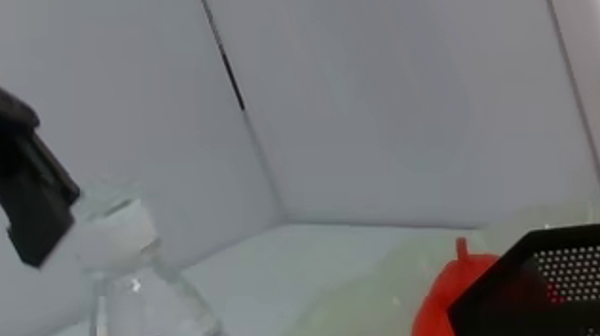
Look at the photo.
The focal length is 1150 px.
**Is the white cap @ (112, 234)'s pixel x-coordinate less than half the image width?**
yes

**Which border of the frame, left or right, lies furthest from the white cap @ (112, 234)?**
right

